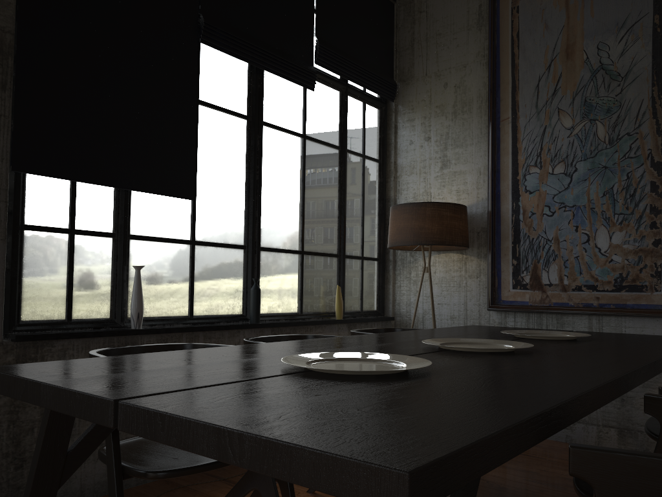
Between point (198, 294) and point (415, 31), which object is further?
point (415, 31)

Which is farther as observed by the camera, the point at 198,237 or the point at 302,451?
the point at 198,237

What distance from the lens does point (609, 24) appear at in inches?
188

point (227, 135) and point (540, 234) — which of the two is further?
point (540, 234)

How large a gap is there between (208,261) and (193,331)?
1.86 feet

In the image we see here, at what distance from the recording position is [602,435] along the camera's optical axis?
15.5ft

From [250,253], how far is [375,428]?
3.54 meters

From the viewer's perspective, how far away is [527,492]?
3.67m

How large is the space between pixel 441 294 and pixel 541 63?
2315 millimetres

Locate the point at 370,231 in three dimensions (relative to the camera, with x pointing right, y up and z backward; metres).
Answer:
(0.41, 0.36, -5.91)

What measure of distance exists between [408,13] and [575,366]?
16.4 feet

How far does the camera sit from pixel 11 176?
3.17 metres

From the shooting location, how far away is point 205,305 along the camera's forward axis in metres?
4.24

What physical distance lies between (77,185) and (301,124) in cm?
219

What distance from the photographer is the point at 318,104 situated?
5.28m

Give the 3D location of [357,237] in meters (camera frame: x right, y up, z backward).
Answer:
(0.27, 0.29, -5.73)

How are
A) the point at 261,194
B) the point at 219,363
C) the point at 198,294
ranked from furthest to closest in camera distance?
the point at 261,194
the point at 198,294
the point at 219,363

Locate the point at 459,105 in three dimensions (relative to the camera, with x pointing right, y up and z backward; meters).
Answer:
(1.27, 1.60, -5.68)

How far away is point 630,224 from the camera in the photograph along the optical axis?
4.61 m

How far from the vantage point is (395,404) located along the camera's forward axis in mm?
1362

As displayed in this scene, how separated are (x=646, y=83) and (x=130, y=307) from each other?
14.0ft

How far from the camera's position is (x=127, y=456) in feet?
7.60

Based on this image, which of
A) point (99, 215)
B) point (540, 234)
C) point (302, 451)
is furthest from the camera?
point (540, 234)
